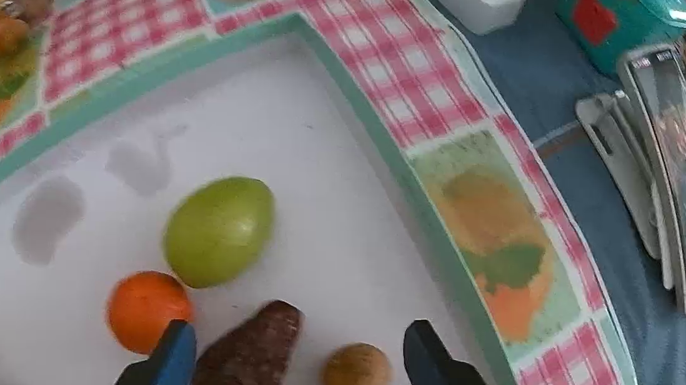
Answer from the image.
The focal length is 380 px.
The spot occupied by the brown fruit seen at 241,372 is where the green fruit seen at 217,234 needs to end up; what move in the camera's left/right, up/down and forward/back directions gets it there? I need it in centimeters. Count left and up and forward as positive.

(-1.0, -5.0, -0.9)

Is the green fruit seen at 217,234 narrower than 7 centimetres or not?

Yes.

